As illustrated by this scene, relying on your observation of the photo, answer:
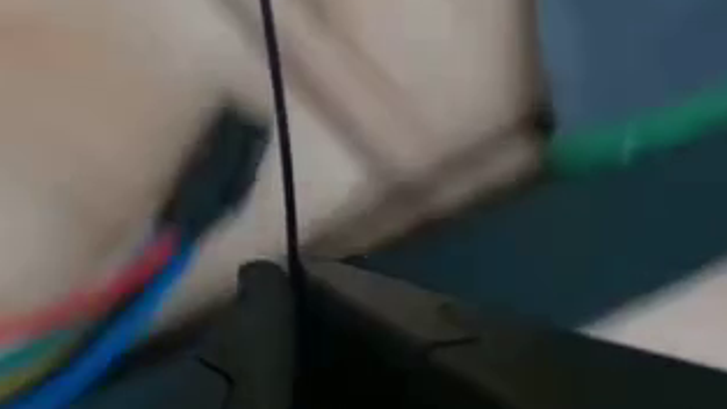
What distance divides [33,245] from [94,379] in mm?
39

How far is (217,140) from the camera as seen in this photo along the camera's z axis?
0.185 meters

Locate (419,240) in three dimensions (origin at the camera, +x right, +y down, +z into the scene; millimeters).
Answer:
(14, 10, 210)

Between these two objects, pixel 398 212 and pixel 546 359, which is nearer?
pixel 546 359

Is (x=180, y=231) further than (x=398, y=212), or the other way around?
(x=398, y=212)

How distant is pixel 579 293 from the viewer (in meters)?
0.228

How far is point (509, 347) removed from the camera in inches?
2.74

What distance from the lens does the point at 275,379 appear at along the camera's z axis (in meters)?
0.069

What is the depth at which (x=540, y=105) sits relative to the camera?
8.46 inches

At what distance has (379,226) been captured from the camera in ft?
0.688

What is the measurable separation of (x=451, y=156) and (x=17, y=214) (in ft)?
0.383

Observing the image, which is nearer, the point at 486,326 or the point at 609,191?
the point at 486,326

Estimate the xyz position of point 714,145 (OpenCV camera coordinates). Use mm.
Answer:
(94, -17, 224)

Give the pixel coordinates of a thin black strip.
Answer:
(265, 15)

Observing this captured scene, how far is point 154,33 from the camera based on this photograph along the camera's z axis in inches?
6.93

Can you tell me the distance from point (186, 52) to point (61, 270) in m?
0.066

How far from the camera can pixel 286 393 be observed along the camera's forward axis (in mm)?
67

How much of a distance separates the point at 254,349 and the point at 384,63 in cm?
13.4
